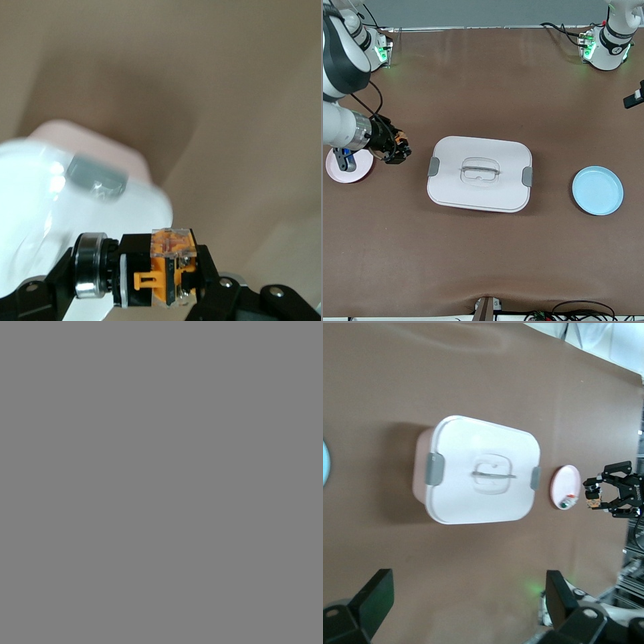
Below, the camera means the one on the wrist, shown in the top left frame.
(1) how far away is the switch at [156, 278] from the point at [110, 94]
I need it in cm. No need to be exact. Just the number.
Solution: 32
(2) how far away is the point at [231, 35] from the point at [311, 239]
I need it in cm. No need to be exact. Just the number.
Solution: 51
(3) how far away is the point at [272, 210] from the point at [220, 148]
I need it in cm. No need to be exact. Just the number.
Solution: 20
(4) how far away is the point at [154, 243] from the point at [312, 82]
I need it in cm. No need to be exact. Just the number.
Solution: 41
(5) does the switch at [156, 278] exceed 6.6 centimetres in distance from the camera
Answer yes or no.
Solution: Yes
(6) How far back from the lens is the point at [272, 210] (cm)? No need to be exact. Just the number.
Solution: 55
